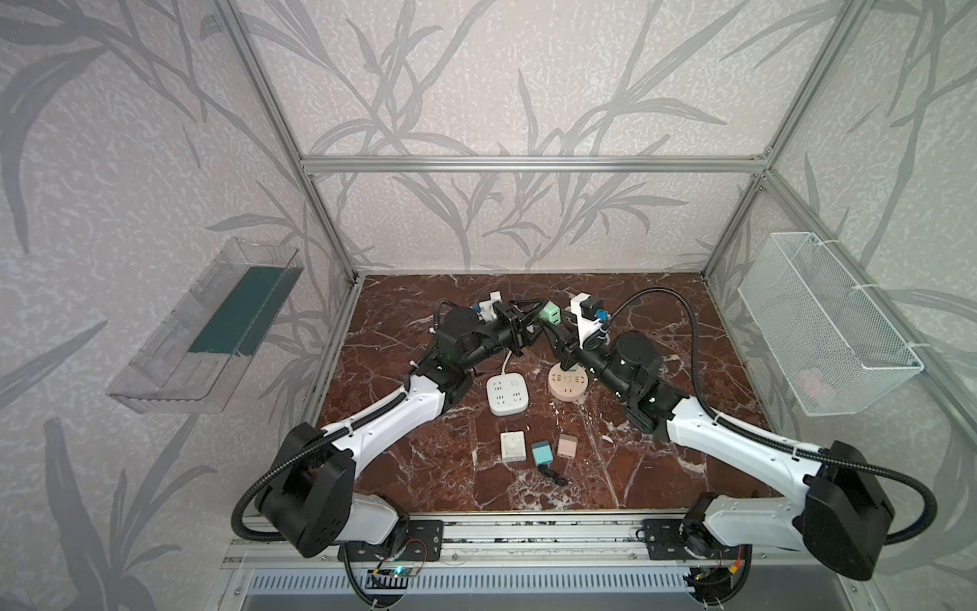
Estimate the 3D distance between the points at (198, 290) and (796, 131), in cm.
131.8
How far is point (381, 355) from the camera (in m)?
1.04
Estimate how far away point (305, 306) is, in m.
1.03
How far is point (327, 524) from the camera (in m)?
0.43
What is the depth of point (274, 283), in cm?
71.1
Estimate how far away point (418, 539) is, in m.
0.74
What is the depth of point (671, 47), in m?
0.79
